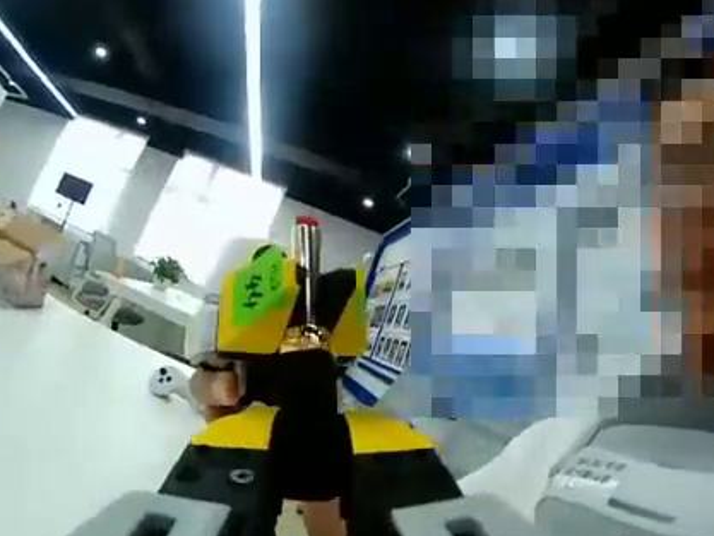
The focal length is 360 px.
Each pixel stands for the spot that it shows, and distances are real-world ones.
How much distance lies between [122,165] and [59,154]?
1395mm

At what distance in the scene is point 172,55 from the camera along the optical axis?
3064 mm

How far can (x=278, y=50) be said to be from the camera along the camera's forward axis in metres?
2.77

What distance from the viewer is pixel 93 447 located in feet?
1.04

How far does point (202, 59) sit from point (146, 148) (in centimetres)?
283.0

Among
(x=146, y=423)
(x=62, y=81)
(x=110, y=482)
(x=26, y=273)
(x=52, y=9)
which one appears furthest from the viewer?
(x=62, y=81)

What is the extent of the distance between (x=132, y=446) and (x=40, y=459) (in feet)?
0.52

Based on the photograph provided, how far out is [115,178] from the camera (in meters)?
4.82

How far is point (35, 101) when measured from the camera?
435.2 centimetres

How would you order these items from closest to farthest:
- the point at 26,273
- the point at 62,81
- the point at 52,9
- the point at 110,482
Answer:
the point at 110,482, the point at 26,273, the point at 52,9, the point at 62,81

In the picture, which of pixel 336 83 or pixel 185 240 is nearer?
pixel 336 83

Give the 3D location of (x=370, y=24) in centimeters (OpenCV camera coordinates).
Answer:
(16.3, -185.8, 233.3)

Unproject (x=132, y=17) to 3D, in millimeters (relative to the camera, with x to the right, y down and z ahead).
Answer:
(-2219, -2537, 2479)

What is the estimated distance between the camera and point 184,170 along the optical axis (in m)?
5.21

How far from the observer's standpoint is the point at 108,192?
4.74 meters

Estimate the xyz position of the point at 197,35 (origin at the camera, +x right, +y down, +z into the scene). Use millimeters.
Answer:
(-1490, -2252, 2711)

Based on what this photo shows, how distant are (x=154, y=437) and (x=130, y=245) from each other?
17.495ft

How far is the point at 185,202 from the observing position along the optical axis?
16.793 ft

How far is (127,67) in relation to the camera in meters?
3.37

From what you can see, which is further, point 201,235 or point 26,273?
point 201,235

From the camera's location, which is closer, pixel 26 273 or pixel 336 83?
pixel 26 273

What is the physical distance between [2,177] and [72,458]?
23.890 feet

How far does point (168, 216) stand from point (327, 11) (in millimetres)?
4038
